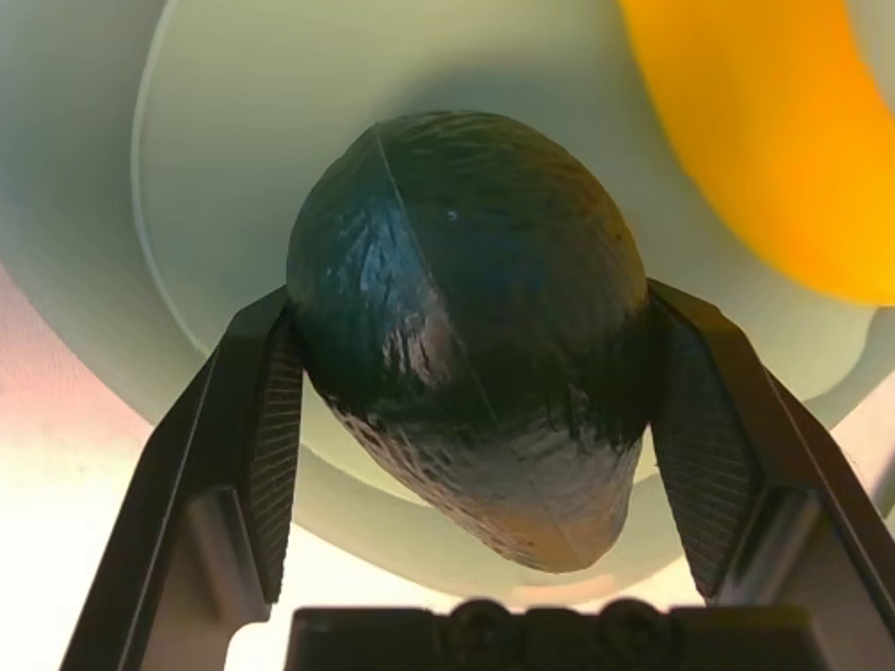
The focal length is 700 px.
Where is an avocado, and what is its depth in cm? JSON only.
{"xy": [467, 280], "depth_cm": 9.9}
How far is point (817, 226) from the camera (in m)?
0.144
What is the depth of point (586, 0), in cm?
14.6
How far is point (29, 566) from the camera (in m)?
0.167
